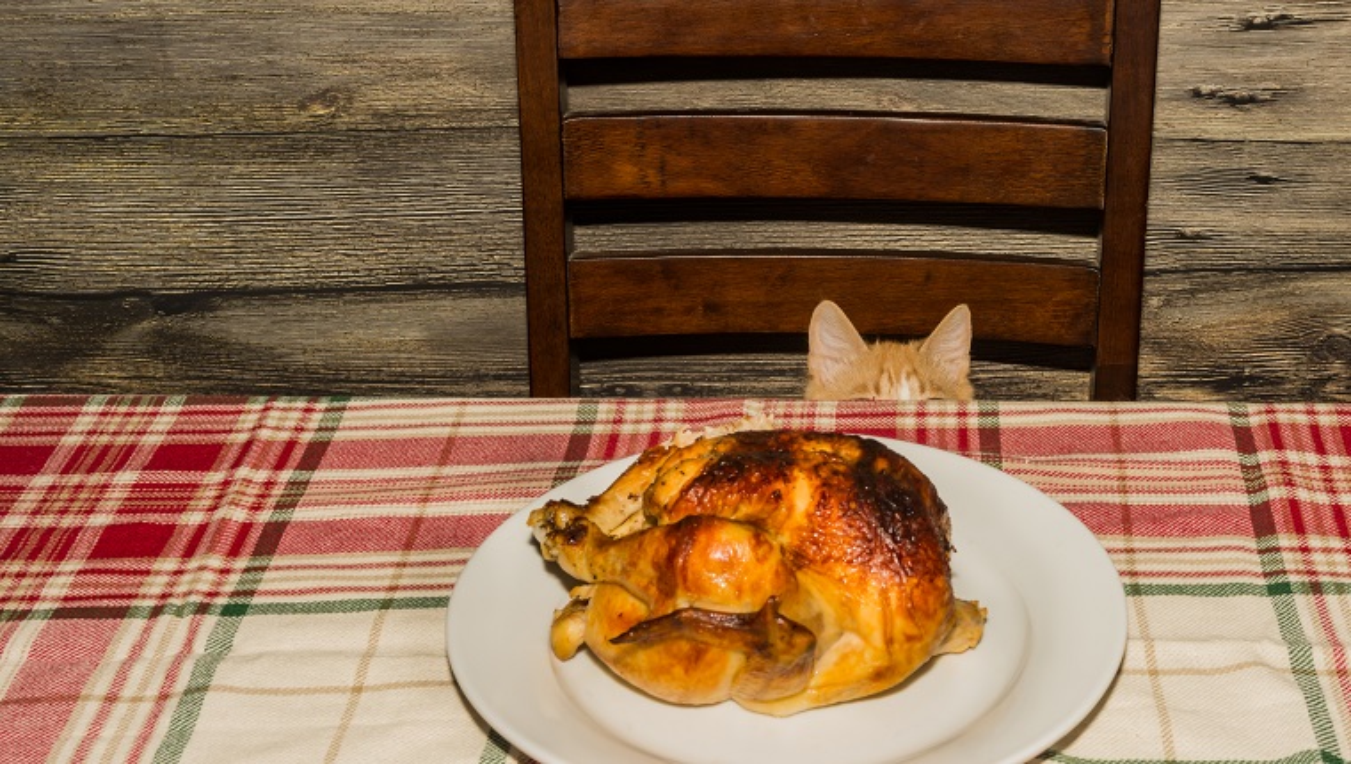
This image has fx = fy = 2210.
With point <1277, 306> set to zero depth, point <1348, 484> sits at -0.75 m.
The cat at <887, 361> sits 1.57 m from the camera.
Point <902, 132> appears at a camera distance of 1.38 m.
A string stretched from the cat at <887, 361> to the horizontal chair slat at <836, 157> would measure 0.23 m.
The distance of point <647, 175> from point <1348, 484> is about 0.49 m.
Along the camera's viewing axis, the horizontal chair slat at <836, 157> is 1.39 m out.
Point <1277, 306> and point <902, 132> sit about 0.59 m from each other.
